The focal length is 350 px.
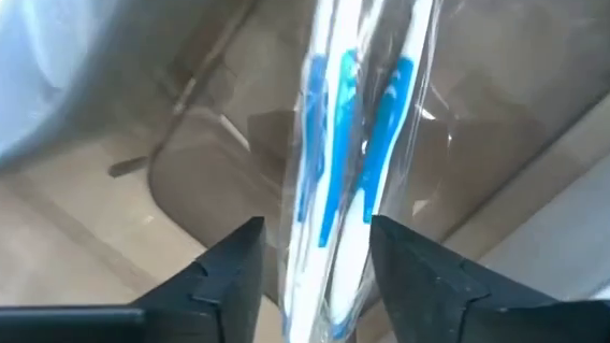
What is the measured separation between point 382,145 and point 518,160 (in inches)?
2.07

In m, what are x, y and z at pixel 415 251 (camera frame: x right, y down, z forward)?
(0.025, 0.018, 0.081)

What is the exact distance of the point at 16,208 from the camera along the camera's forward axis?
178mm

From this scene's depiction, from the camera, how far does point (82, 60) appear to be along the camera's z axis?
0.486 ft

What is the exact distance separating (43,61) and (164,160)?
69 mm

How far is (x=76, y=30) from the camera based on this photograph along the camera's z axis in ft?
0.473

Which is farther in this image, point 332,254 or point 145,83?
point 145,83

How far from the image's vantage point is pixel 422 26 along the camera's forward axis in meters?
0.115

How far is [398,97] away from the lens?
119 millimetres

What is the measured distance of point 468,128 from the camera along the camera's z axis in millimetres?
130

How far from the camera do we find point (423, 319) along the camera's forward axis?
0.076 meters

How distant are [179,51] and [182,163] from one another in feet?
0.158

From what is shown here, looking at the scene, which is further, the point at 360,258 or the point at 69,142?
the point at 69,142

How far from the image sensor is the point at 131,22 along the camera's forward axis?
141 mm

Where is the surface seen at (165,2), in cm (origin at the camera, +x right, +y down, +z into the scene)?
(-5.5, -6.7, 13.7)

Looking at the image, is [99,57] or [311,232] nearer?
[311,232]

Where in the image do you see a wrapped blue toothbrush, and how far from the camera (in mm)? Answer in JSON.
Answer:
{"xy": [350, 188], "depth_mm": 125}

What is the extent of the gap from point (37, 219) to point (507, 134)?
0.736 ft
